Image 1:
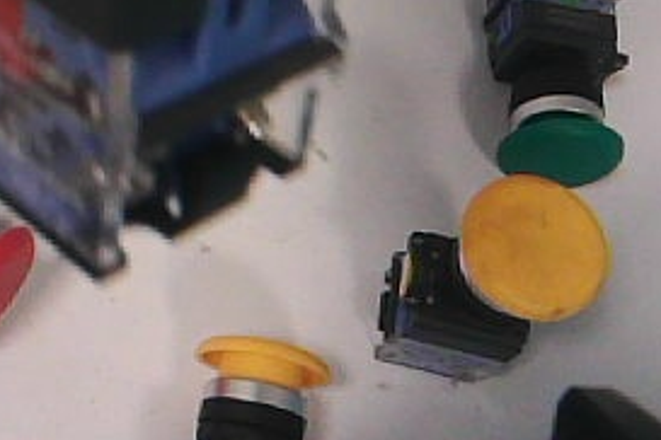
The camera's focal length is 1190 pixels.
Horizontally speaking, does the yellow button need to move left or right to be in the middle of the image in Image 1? left
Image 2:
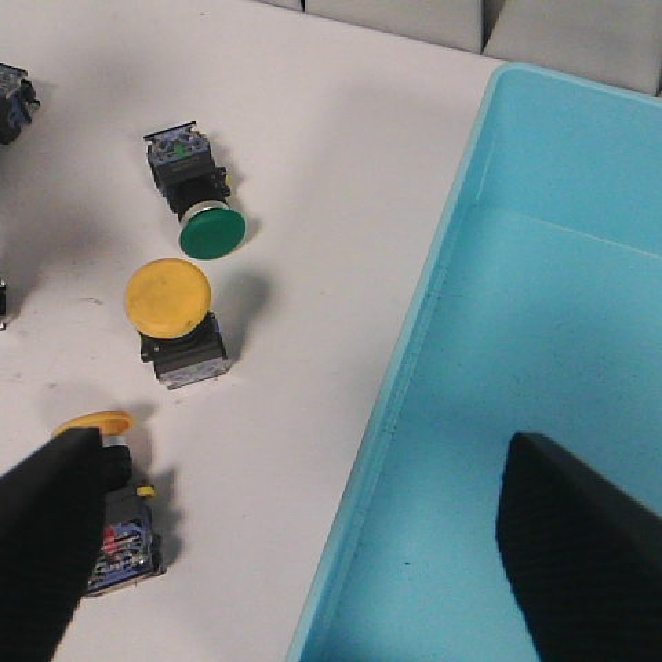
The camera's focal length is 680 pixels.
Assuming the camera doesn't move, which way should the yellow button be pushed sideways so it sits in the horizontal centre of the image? right
